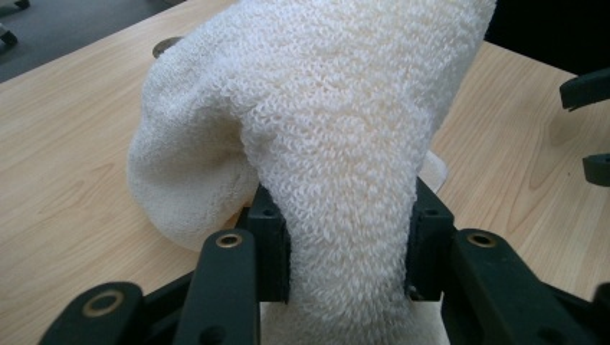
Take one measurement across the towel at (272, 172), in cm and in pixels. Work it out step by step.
Real size: about 22.9 cm
Opposite edges: (128, 172), (445, 172)
Size in pixels = 445 - 128 = 317 px
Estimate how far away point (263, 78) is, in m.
0.079
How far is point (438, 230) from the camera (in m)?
0.075
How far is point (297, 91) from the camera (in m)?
0.078
